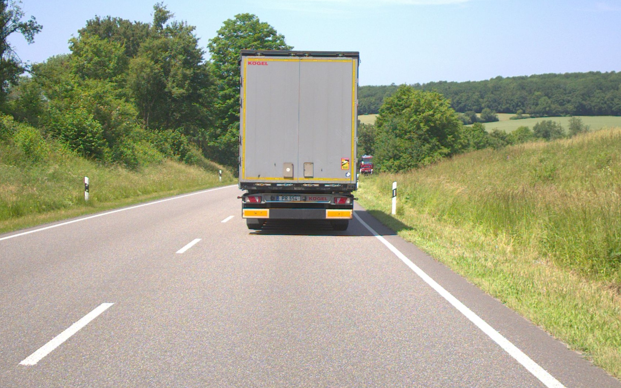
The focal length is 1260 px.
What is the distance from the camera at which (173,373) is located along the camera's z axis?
9.25m

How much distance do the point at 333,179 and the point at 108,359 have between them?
1657 cm

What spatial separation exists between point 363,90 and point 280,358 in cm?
1627

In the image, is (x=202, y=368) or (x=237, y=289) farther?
(x=237, y=289)

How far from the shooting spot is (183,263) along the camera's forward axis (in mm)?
18997

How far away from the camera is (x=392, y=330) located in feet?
38.6

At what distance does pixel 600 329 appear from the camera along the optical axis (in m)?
11.3

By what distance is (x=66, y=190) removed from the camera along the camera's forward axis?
44.4 m

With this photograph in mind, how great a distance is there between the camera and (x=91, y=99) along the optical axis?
79580 millimetres

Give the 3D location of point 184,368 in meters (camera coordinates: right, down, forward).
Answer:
(-0.95, 1.30, 9.45)

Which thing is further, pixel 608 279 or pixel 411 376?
pixel 608 279

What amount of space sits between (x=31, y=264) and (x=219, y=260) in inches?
116

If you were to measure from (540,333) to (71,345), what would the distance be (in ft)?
13.9

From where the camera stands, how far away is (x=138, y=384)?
28.6 ft

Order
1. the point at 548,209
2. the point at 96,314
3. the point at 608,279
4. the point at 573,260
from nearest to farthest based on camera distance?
1. the point at 96,314
2. the point at 608,279
3. the point at 573,260
4. the point at 548,209

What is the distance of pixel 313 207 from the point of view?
93.2ft

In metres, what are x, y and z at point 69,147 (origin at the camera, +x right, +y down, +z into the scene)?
(-11.96, -2.31, 62.34)

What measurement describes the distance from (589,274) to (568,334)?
23.6ft

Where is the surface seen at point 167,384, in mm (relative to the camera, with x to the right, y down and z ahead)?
(-996, 1321, 8787)

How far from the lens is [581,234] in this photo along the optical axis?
19.3 m

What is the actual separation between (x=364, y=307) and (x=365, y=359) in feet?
11.7

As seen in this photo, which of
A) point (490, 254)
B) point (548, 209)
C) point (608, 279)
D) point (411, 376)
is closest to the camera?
point (411, 376)
